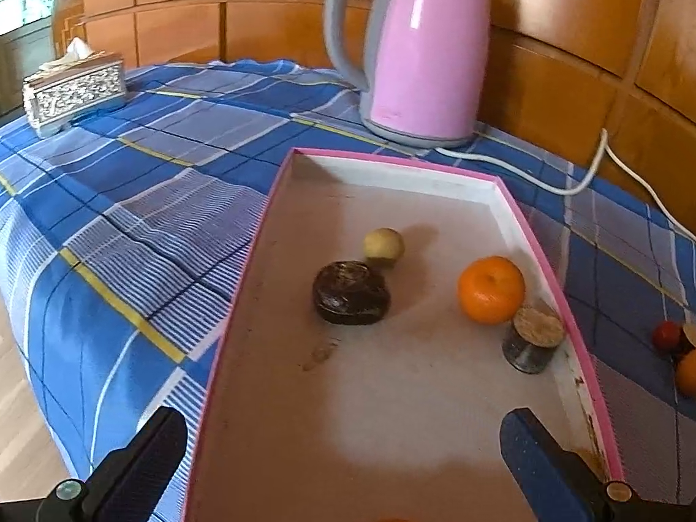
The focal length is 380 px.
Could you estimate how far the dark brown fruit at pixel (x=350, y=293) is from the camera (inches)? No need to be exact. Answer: Around 8 inches.
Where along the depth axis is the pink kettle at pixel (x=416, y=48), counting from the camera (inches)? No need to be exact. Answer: It's about 13 inches away.
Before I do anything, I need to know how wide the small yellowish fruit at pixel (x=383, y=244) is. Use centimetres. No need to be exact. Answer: That'd be about 3 centimetres.
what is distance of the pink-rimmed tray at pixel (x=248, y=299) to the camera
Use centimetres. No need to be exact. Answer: Roughly 20 centimetres.
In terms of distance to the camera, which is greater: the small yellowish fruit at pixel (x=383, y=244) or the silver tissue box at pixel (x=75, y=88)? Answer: The silver tissue box is further away.
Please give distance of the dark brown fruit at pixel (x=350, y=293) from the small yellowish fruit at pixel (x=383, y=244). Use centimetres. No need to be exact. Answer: My estimate is 5 centimetres.
